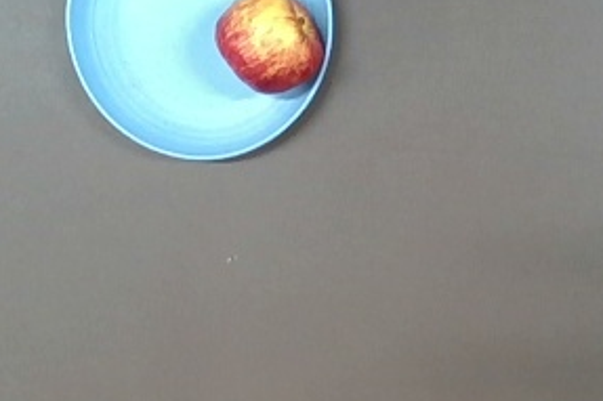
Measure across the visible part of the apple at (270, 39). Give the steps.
Physical size: about 6.5 cm
Edge pixels: (229, 64), (311, 17)
Size in the image = sqrt((311 - 229)^2 + (64 - 17)^2) = 95 px
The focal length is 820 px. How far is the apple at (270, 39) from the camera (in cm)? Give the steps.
Depth = focal length * physical size / size in the image = 820 * 6.5 / 95 = 56.1 cm
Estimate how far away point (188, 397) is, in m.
0.688
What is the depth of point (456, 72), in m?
0.628
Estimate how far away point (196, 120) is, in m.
0.631
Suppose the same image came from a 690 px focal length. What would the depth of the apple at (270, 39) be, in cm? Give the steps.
Depth = focal length * physical size / size in the image = 690 * 6.5 / 95 = 47.2 cm
